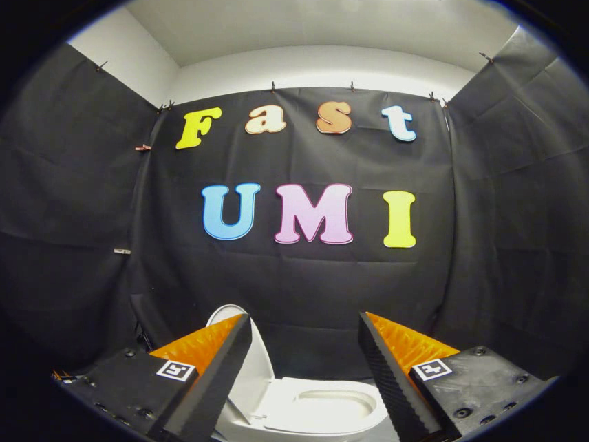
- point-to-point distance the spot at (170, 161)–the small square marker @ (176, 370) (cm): 146
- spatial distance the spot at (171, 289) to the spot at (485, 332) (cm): 157
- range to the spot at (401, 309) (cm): 89
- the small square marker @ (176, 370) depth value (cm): 6
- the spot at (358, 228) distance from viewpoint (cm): 99
